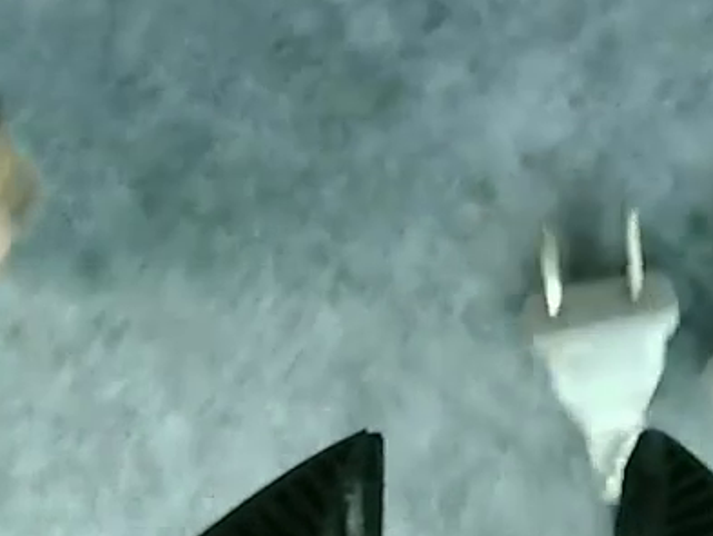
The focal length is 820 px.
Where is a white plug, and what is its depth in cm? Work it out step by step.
Position in the image: (597, 337)
Edge pixels: (548, 380), (678, 316)
Span in the image = √((678 − 548)² + (380 − 316)²) = 145 px
Real span ≈ 2.5 cm
Distance = focal length × real span ÷ span in the image = 820 × 2.5 ÷ 145 = 14.1 cm
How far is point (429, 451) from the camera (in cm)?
15.5
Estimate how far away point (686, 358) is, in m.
0.15
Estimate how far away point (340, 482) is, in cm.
11.3
